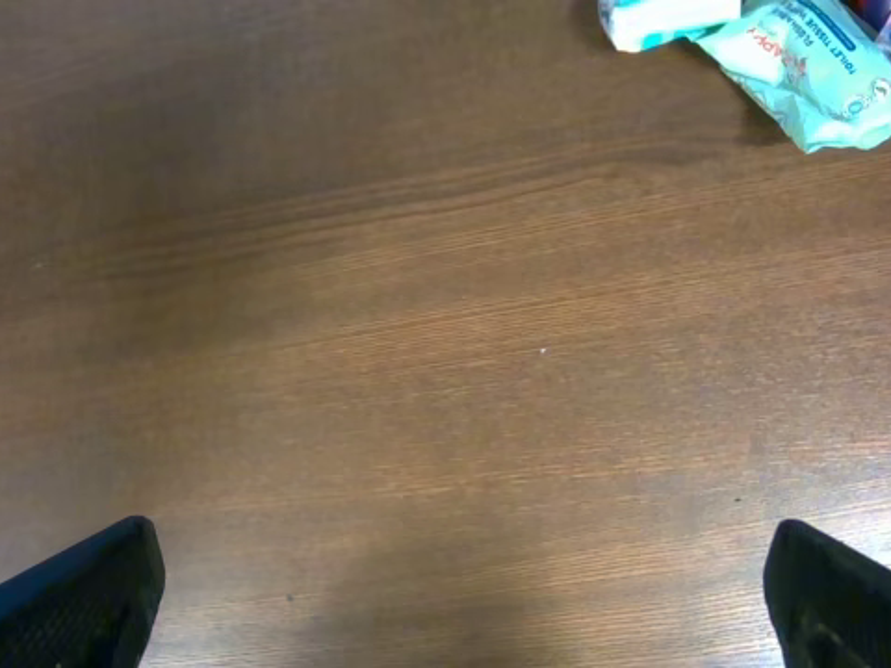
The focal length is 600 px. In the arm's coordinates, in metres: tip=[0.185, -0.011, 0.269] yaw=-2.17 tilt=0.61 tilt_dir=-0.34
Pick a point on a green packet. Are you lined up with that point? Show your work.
Green packet: pixel (793, 52)
Going straight down, the gripper lands at: (542, 461)
Gap right in the image: about 0.148 m
Gap up in the image: about 0.230 m
Image right, in the arm's axes = (cos(yaw), sin(yaw)) = (cos(-2.17), sin(-2.17)) = (-0.564, -0.826)
Image up, in the arm's axes = (-sin(yaw), cos(yaw)) = (0.826, -0.564)
Move = gap right * image right + gap up * image up = 0.148 * (-0.564, -0.826) + 0.230 * (0.826, -0.564) = (0.107, -0.252) m
Target = tip + move = (0.185, -0.011) + (0.107, -0.252) = (0.292, -0.263) m
Distance to move = sqrt(0.107^2 + (-0.252)^2) = 0.274 m
Lined up (within 0.02 m)? 0.274 >= 0.02, so no
